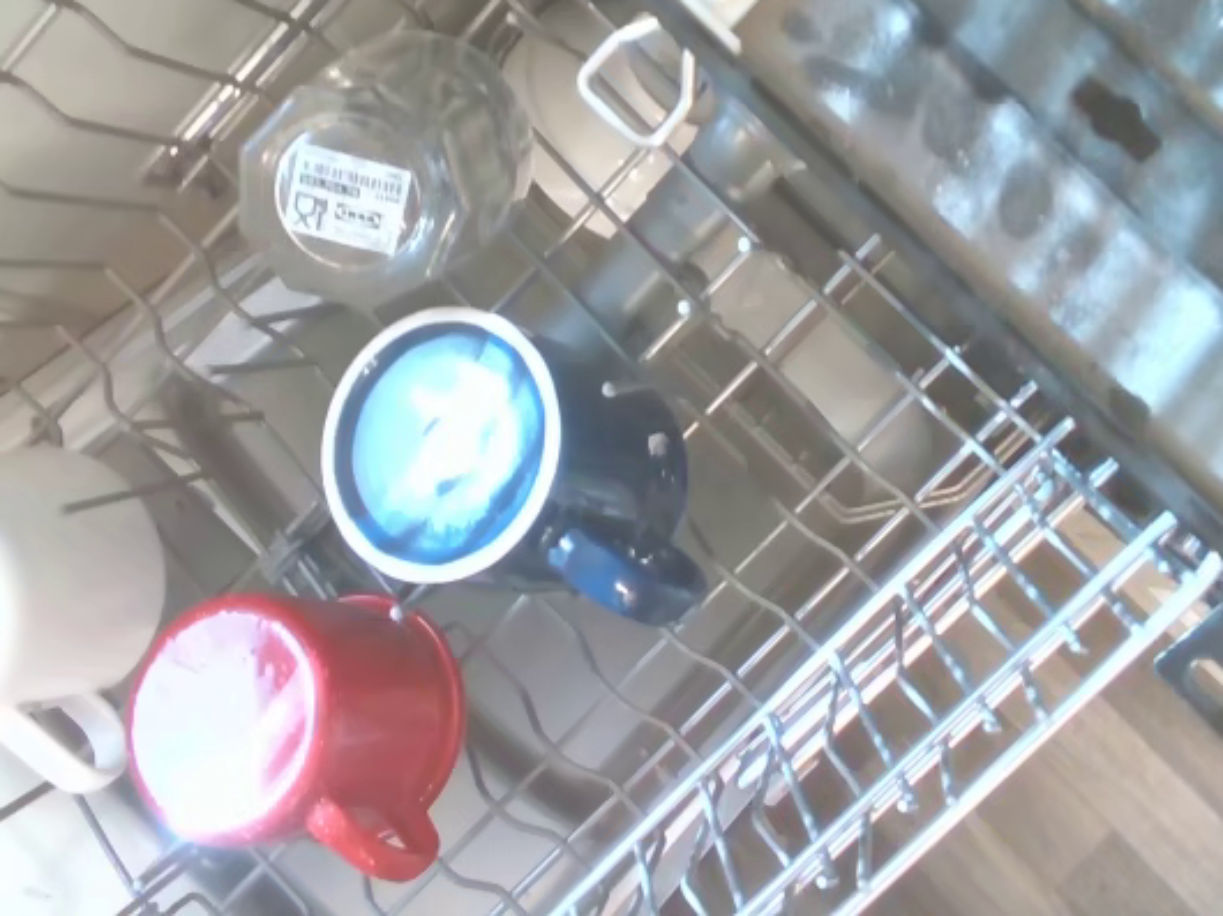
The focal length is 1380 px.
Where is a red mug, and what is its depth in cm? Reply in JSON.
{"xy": [291, 718], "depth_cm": 43.9}
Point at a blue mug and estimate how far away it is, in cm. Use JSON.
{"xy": [485, 453], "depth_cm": 42.8}
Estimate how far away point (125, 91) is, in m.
0.512
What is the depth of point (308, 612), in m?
0.459
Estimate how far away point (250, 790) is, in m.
0.440
